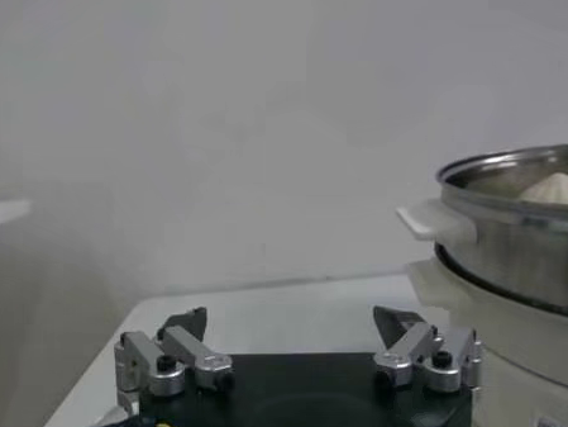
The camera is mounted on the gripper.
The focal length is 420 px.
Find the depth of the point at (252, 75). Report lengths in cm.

64.3

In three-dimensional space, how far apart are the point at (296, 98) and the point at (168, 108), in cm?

20.3

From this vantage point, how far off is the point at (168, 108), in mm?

656

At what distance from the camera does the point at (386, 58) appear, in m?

0.636

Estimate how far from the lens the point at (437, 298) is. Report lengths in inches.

13.6

